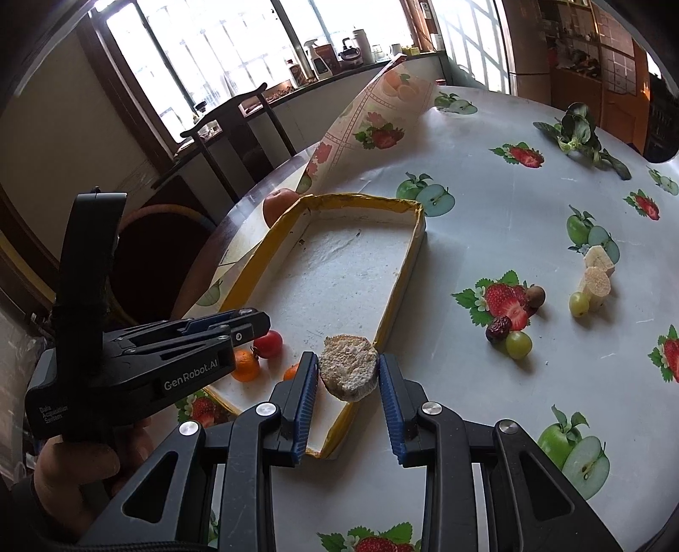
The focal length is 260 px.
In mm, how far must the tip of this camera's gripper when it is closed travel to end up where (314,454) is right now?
101

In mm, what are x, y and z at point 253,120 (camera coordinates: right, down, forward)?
(-443, -822, 995)

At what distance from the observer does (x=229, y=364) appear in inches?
4.71

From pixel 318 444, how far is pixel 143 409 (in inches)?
6.52

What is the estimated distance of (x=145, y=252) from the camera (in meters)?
1.076

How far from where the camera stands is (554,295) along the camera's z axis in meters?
0.214

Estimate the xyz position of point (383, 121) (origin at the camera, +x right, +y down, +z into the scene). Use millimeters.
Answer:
(71, -333, 427)

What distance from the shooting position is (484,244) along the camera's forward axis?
0.278m

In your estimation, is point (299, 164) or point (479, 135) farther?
point (299, 164)

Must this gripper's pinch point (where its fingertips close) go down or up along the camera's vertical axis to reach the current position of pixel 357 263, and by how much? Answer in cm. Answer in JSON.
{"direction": "up", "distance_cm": 7.2}

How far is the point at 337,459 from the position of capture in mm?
194

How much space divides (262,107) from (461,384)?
1.330 metres

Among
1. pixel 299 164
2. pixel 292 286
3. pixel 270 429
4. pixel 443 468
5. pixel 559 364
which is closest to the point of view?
pixel 443 468

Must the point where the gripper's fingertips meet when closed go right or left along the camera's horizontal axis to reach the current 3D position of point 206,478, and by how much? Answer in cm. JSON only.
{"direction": "left", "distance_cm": 4.2}

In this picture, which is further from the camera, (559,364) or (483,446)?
(559,364)

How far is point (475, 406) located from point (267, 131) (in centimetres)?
133.2

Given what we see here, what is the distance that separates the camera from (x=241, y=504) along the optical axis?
0.039 meters

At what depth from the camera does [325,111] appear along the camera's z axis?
114.2 cm

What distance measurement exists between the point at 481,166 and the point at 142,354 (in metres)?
0.436

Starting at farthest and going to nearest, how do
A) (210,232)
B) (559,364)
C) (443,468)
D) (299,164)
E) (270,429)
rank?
(210,232)
(299,164)
(559,364)
(270,429)
(443,468)

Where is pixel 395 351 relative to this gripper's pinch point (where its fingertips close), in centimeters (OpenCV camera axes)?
(4.5, 2.0, 11.4)

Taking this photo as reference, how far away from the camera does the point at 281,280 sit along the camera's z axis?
1.133 feet

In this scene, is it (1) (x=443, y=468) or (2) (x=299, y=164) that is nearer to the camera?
(1) (x=443, y=468)

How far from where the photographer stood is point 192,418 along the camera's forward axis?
26.4 cm

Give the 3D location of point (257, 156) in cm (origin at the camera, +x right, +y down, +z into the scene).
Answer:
(-42.8, -65.1, 108.0)

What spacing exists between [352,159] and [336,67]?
1.163 metres

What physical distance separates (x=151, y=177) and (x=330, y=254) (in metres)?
1.191
